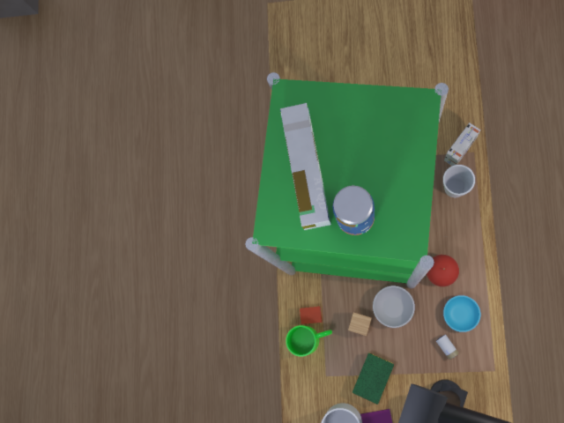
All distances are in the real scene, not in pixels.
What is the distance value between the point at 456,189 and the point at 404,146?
1.694 feet

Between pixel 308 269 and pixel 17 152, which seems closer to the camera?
pixel 308 269

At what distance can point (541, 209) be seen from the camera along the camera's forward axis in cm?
236.0

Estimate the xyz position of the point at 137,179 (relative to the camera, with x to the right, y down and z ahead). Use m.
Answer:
(-0.568, -0.127, 2.601)

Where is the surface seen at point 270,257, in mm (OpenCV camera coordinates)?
(-22, 85, 1215)

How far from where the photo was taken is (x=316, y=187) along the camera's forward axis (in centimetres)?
104.2

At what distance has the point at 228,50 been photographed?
8.670 feet

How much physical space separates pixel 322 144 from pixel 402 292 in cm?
54.6

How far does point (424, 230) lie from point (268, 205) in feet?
0.84

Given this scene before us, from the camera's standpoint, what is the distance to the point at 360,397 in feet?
4.82

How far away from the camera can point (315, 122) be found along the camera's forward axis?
3.617ft

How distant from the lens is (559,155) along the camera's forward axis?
93.88 inches

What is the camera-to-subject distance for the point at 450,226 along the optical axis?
1534 mm

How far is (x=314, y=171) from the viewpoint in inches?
41.22

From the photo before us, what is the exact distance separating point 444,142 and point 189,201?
4.074 ft

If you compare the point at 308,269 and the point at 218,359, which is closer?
the point at 308,269

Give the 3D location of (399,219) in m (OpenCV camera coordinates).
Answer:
(0.188, 0.013, 1.054)

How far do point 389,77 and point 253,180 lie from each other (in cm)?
101.0

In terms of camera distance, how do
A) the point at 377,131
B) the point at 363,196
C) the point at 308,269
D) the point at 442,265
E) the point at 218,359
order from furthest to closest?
the point at 218,359, the point at 308,269, the point at 442,265, the point at 377,131, the point at 363,196

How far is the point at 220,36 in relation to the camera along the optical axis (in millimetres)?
2658

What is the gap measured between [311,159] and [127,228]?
1.66 metres

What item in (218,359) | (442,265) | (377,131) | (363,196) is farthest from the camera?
(218,359)
